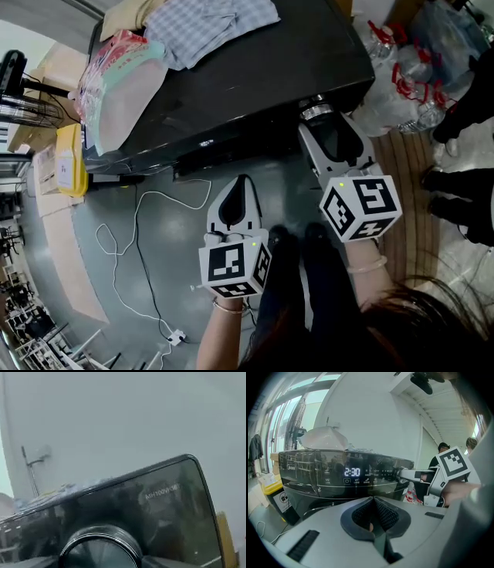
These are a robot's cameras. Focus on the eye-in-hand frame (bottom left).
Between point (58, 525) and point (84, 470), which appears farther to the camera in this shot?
point (84, 470)

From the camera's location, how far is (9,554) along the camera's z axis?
10.5 centimetres

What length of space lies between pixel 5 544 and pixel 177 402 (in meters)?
1.04

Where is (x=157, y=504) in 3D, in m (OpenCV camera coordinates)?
(0.027, 0.027, 0.112)

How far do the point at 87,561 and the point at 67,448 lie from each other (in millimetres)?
895

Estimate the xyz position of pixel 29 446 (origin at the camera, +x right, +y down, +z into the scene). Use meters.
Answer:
(-0.656, -0.184, 0.902)

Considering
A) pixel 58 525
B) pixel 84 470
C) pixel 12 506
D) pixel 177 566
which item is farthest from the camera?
pixel 84 470

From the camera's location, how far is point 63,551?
0.280 feet

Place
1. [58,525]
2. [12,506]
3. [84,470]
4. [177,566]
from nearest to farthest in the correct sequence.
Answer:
1. [177,566]
2. [58,525]
3. [12,506]
4. [84,470]

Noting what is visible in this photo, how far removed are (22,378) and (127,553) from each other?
1474 millimetres

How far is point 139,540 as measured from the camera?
0.353 feet

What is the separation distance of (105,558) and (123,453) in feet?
2.64

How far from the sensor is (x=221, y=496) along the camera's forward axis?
831 mm

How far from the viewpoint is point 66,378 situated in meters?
0.93

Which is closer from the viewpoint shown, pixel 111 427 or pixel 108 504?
pixel 108 504

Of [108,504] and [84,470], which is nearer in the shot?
[108,504]

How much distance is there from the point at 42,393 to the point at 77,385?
28.2cm

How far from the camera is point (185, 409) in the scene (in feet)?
2.88

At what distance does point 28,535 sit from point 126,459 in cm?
78.2

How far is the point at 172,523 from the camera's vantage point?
4.35 inches

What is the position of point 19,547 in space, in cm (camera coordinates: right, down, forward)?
(-9.9, 7.4, 10.6)

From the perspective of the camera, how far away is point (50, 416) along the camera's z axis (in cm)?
91.1

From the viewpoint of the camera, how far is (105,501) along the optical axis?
0.11 metres
